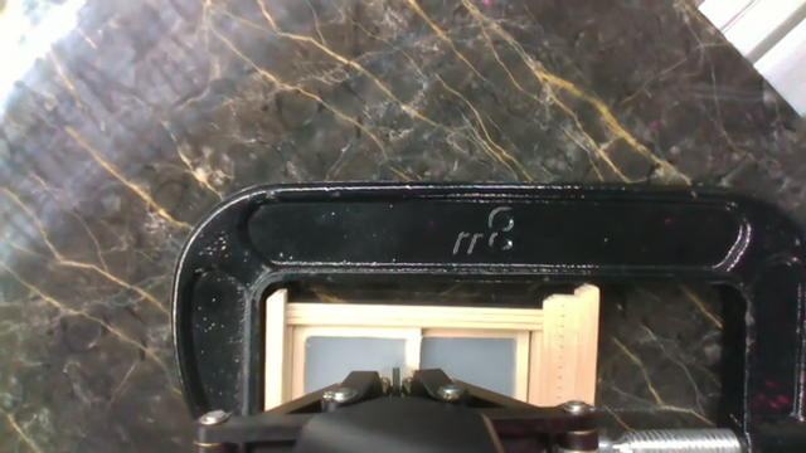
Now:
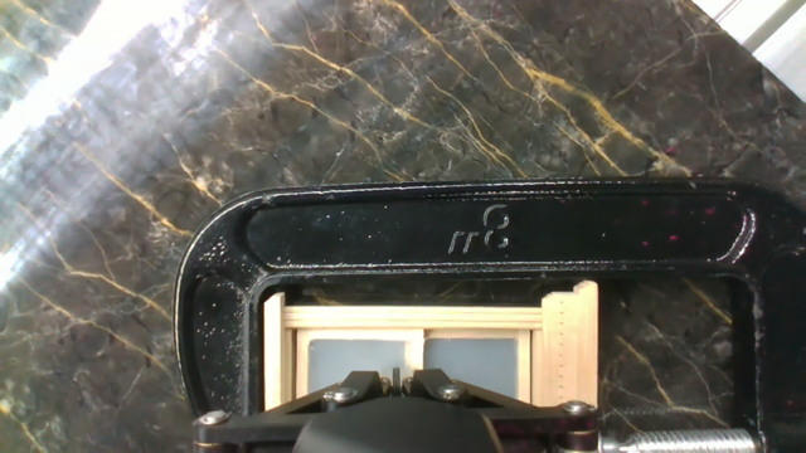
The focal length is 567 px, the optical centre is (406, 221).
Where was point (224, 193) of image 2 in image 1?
[225, 185]
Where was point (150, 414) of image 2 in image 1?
[144, 407]
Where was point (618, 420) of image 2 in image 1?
[610, 418]
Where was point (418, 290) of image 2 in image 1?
[420, 289]
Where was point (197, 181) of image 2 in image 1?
[196, 172]
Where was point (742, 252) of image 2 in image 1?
[737, 260]
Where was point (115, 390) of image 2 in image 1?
[107, 383]
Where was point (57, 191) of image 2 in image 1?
[47, 178]
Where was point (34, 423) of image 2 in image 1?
[21, 415]
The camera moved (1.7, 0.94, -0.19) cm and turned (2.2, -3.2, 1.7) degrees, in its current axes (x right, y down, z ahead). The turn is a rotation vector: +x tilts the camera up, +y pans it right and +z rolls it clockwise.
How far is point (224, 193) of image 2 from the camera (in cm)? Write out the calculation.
Same point in image 1: (225, 185)
Lens distortion: small
With the camera's turn undone = (225, 185) rotated by (-2.2, 3.2, -1.7) degrees = (259, 212)
Parallax in x = 259 - 224 = 35 px
Pixels from centre = 259 - 406 = -147 px
Depth = (focal length × move right - pixels from centre × move ahead) / parallax = (567 × 1.7 - (-147) × (-0.19)) / 35 = (963.9 - 27.93) / 35 = 935.97 / 35 = 26.7 cm
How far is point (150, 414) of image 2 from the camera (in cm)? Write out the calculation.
Same point in image 1: (144, 407)
Lens distortion: small
With the camera's turn undone = (144, 407) rotated by (-2.2, 3.2, -1.7) degrees = (184, 434)
Parallax in x = 184 - 150 = 34 px
Pixels from centre = 184 - 406 = -222 px
Depth = (focal length × move right - pixels from centre × move ahead) / parallax = (567 × 1.7 - (-222) × (-0.19)) / 34 = (963.9 - 42.18) / 34 = 921.72 / 34 = 27.1 cm
